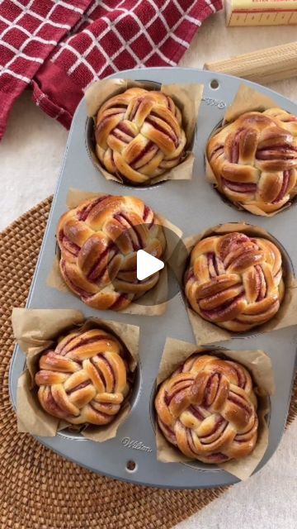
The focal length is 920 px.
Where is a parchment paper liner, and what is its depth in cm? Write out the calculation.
Pixel: (261, 393)
Opposite edges: (204, 348), (248, 475)
Span in pixels = sqrt((248 - 204)**2 + (475 - 348)**2) = 134 px
True span ~ 10.5 cm
Distance from the camera = focal length * true span / span in pixels = 920 * 10.5 / 134 = 72.1 cm
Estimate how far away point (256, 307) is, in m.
0.707
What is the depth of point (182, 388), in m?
0.705
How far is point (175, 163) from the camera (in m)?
0.741
